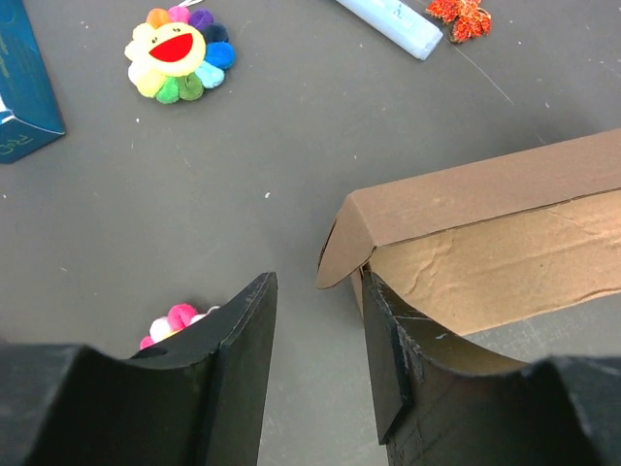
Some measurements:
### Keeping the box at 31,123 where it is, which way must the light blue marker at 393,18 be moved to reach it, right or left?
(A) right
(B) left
B

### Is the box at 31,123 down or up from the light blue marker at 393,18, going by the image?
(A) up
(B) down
B

